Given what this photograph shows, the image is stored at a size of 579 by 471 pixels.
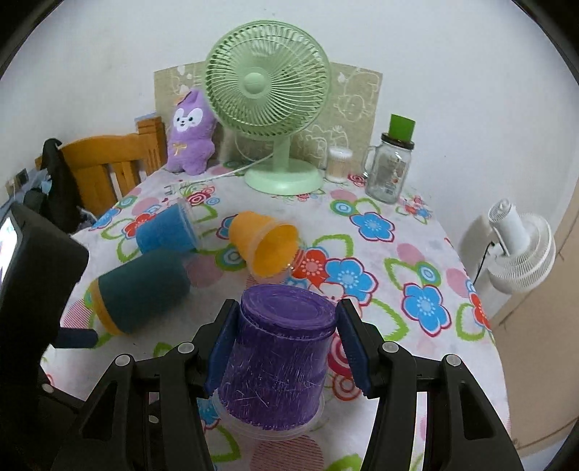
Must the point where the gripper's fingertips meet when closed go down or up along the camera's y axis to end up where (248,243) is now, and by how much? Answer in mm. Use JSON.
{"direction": "up", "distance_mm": 41}

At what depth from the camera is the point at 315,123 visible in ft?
1.590

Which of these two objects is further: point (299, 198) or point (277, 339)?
point (299, 198)

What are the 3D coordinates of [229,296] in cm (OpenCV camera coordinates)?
(-6.6, 5.5, 24.4)

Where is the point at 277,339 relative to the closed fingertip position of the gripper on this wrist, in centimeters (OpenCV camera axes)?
(-0.6, 0.3, -3.8)

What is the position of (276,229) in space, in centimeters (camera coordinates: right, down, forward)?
(-1.3, -2.1, 25.7)

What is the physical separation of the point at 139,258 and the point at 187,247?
0.069 meters

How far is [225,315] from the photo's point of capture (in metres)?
0.100

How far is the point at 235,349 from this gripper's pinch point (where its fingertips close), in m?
0.041

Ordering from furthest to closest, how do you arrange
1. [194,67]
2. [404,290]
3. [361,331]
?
1. [194,67]
2. [404,290]
3. [361,331]

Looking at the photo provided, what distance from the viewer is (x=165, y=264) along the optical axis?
20.7 cm

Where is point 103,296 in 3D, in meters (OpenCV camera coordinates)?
(-0.179, 0.047, 0.158)

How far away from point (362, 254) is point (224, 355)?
267 millimetres

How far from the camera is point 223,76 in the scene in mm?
268

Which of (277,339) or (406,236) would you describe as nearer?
(277,339)

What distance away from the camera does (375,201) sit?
17.53 inches

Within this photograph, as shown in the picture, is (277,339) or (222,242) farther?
(222,242)

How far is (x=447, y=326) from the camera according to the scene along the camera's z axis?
0.220 m

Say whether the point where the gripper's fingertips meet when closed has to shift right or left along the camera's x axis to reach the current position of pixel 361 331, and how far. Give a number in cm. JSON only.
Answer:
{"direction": "right", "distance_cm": 3.0}

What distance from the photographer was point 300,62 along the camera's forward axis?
0.766 ft

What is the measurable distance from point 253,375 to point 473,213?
81.1 cm

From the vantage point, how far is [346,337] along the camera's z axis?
0.309 feet

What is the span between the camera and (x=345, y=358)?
0.196 m

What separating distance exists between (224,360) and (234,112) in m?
0.356

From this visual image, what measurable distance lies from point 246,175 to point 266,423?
1.511ft

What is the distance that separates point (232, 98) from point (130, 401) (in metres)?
0.378

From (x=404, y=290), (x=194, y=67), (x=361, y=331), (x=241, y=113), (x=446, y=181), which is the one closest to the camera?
(x=361, y=331)
